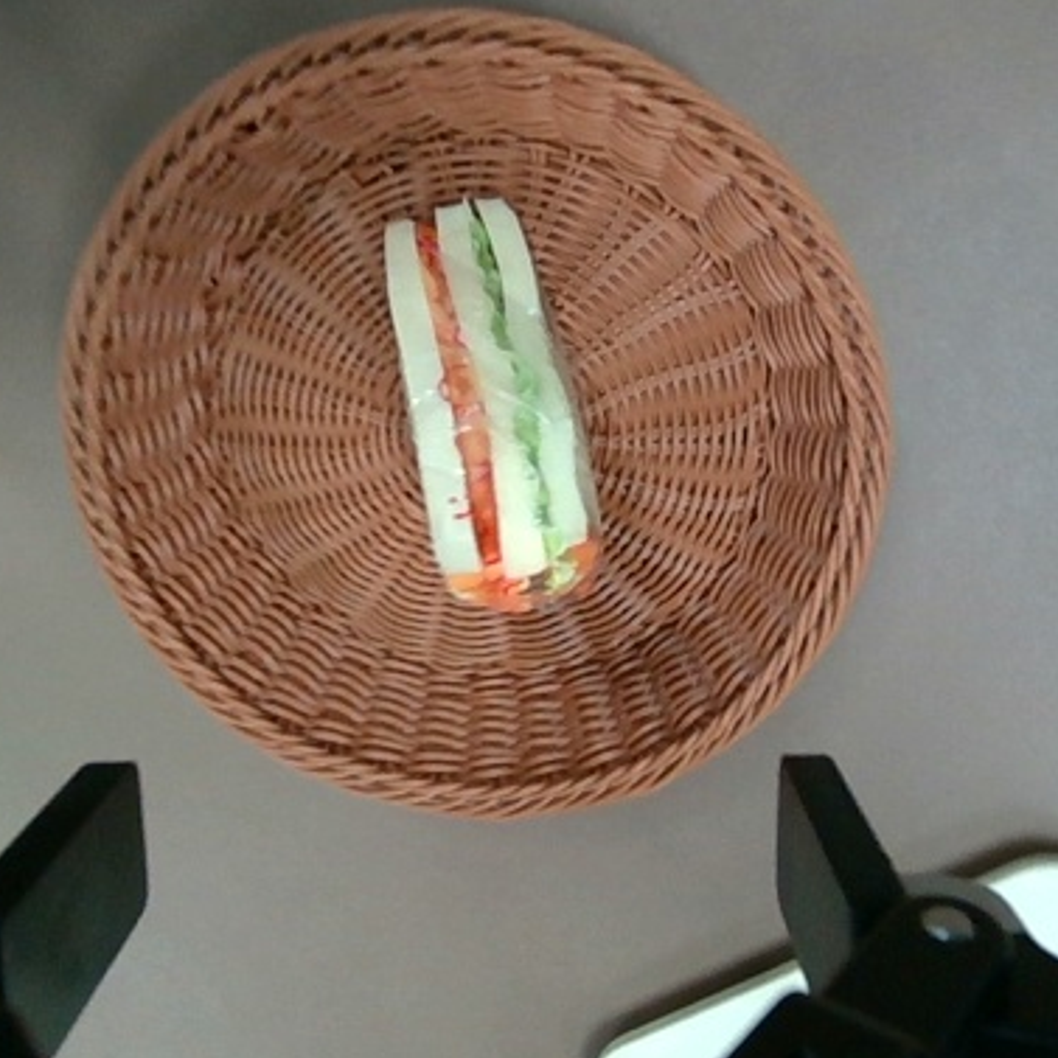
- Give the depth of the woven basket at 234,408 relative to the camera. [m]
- Relative to the camera, the woven basket at 234,408 sits at a depth of 0.427m.
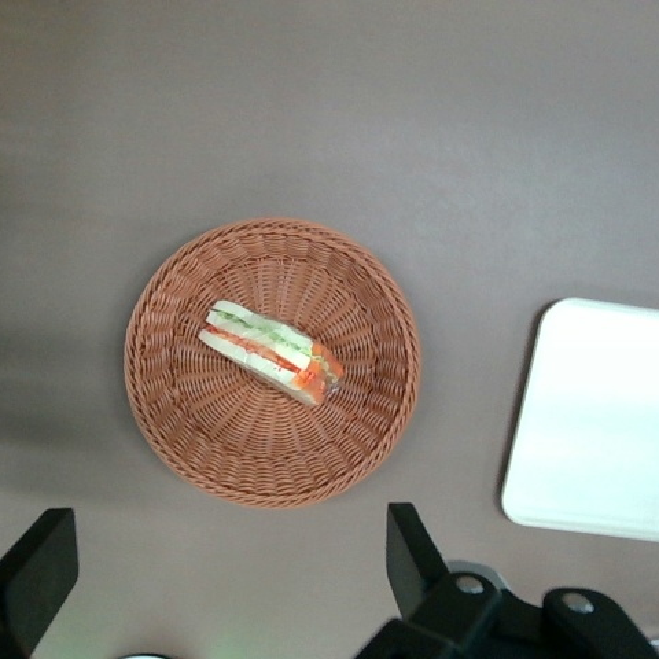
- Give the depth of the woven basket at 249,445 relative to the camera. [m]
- Relative to the camera, the woven basket at 249,445 sits at a depth of 0.581m.
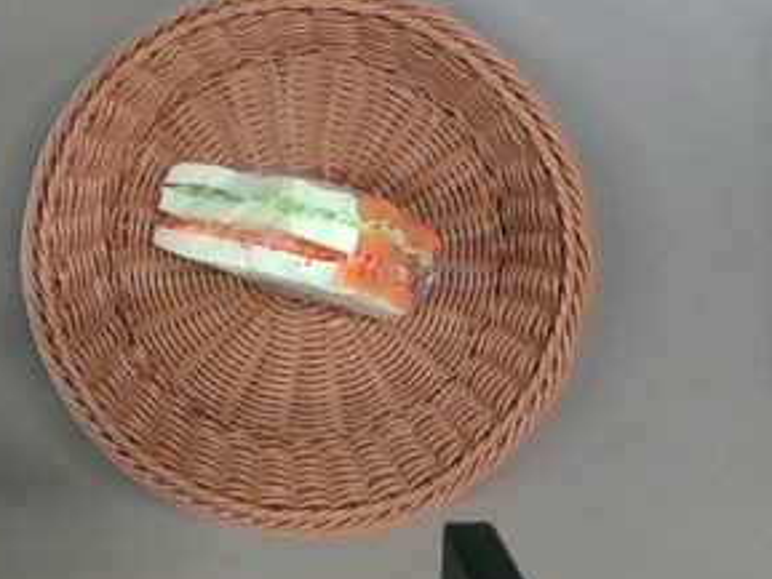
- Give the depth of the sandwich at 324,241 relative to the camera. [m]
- Relative to the camera, the sandwich at 324,241 sits at a depth of 0.467m.
